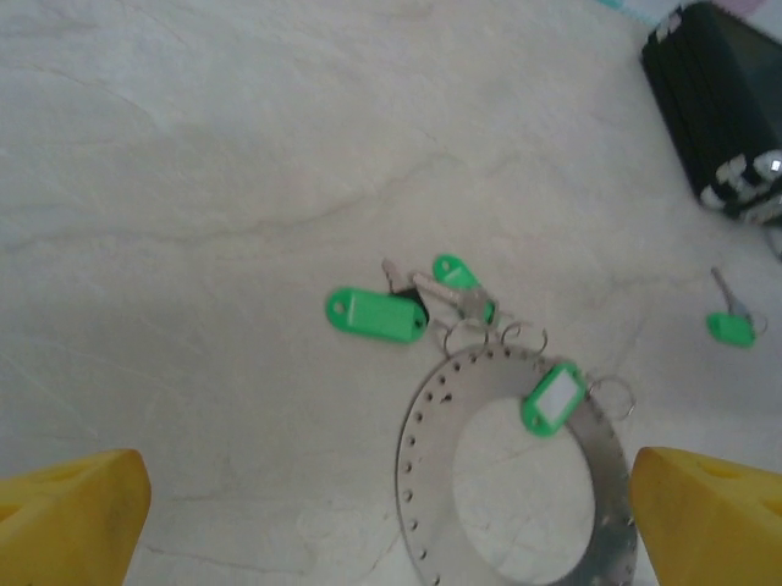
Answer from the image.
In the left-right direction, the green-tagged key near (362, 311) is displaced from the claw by 11 mm left.
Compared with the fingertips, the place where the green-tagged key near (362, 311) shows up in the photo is higher.
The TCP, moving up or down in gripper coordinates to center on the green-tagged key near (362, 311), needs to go 33 mm down.
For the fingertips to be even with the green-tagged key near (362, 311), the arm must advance 130 mm.
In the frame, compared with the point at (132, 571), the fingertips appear higher.
